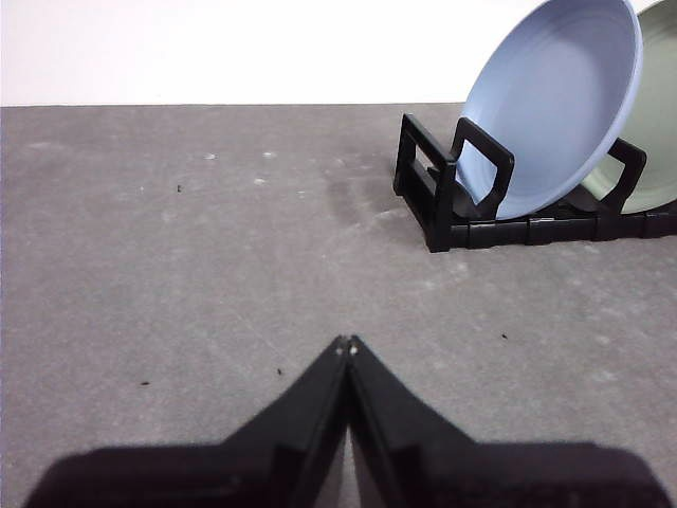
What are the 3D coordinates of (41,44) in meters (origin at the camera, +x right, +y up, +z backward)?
(-0.384, 0.265, -0.606)

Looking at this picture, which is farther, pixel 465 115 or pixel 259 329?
pixel 465 115

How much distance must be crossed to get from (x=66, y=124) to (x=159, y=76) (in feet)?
0.456

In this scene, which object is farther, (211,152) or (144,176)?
(211,152)

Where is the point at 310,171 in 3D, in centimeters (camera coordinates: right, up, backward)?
(-3.8, 8.8, -50.8)

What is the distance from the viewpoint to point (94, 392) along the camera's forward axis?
0.838 ft

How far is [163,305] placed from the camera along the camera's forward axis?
1.037ft

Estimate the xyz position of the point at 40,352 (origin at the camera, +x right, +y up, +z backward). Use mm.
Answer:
(-174, -56, -275)

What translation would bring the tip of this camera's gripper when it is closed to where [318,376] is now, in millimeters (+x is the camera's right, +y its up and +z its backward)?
(-7, 3, 19)

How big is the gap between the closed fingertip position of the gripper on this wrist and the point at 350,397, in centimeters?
1.4

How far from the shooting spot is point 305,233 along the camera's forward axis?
1.324 ft

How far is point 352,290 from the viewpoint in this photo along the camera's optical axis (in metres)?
0.342

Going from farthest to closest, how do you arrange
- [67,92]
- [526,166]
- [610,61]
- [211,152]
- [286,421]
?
[67,92]
[211,152]
[526,166]
[610,61]
[286,421]

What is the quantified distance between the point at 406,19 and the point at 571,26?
0.328 metres

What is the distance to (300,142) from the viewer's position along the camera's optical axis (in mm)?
577

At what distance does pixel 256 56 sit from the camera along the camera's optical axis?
0.665 m

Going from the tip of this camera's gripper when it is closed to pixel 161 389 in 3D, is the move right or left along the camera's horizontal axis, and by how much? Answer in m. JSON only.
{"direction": "left", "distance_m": 0.100}

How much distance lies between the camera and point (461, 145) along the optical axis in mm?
455

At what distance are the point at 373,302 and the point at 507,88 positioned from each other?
0.267 m

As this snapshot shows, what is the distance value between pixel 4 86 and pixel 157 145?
0.850 ft

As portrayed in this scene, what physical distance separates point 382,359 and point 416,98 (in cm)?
56.0

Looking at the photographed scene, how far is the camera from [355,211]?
44.2 cm

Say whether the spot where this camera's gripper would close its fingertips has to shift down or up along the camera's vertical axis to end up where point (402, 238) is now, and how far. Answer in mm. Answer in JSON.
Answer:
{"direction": "up", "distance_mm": 43}

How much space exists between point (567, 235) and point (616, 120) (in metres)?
0.118

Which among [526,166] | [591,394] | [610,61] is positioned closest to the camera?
[591,394]

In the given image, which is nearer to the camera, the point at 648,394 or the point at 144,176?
the point at 648,394

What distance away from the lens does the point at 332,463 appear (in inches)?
4.02
